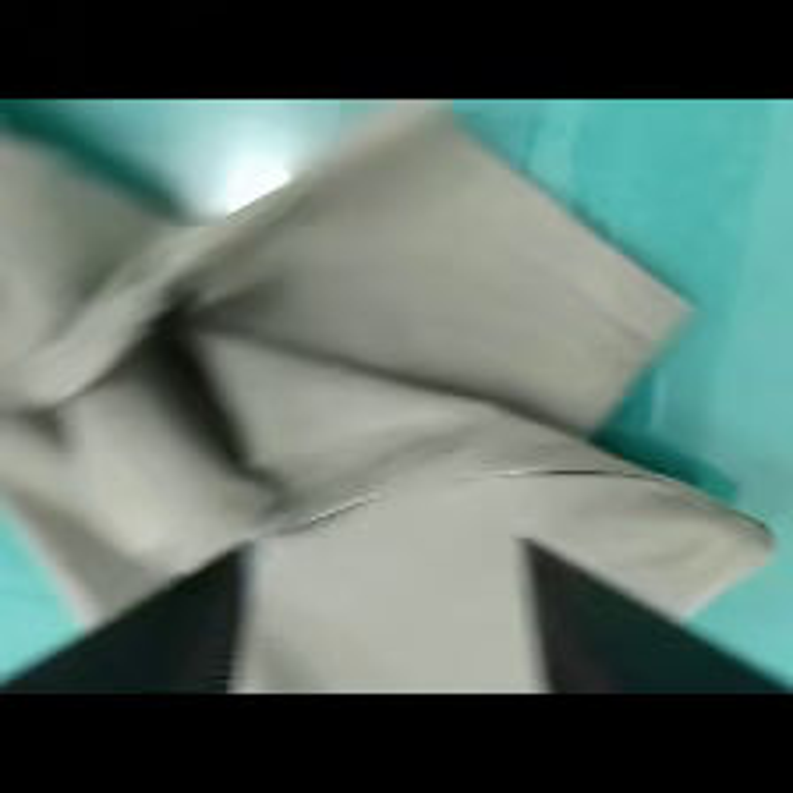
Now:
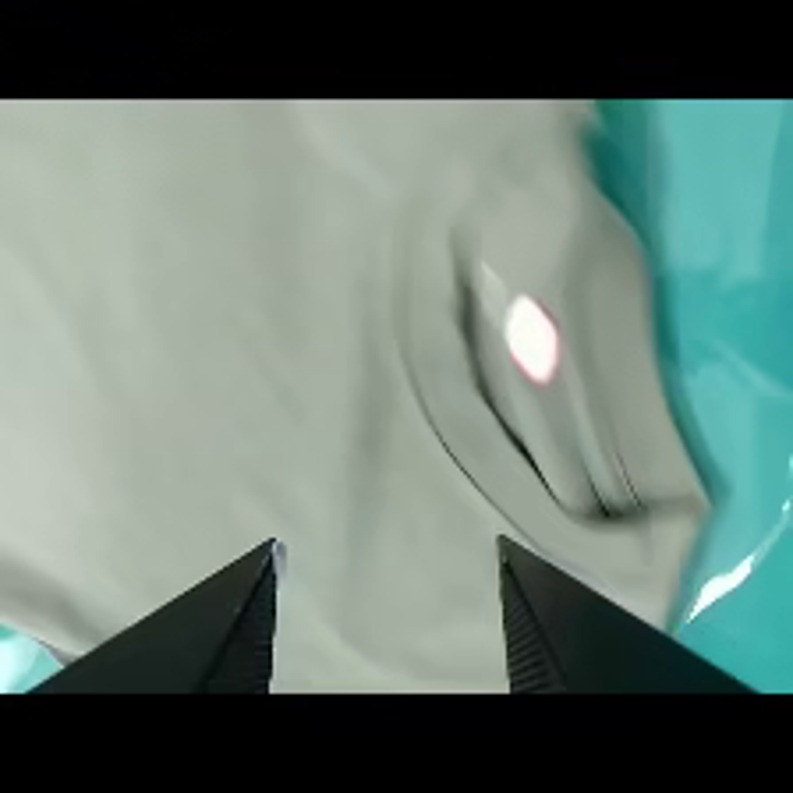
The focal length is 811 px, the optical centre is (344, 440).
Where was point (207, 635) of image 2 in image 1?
on the gripper
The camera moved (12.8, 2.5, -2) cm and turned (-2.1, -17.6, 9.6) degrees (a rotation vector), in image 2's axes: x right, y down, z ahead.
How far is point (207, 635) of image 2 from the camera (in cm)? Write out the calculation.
In image 1: it moves with the camera, so can't triangulate
Depth by eye ≈ 12.1 cm
